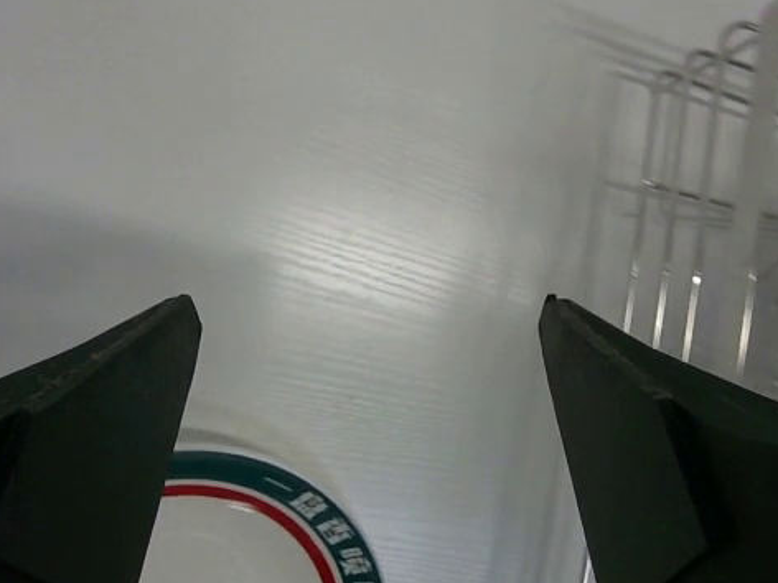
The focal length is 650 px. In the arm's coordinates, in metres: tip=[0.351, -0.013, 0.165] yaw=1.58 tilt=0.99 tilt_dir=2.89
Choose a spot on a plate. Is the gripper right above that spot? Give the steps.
Plate: pixel (254, 547)
Spot straight below the gripper: (255, 294)
Error right in the image ≈ 0.000 m
Error up in the image ≈ -0.115 m
Image right, in the arm's axes = (cos(yaw), sin(yaw)) = (cos(1.58), sin(1.58)) = (-0.009, 1.000)
Image up, in the arm's axes = (-sin(yaw), cos(yaw)) = (-1.000, -0.009)
Move = error right × image right + error up × image up = 0.000 × (-0.009, 1.000) + (-0.115) × (-1.000, -0.009) = (0.115, 0.001) m
New position = tip + move = (0.351, -0.013) + (0.115, 0.001) = (0.466, -0.012) m
Length of the move = √(0.115² + 0.001²) = 0.115 m
Lined up (within 0.02 m)? 0.115 ≥ 0.02, so no
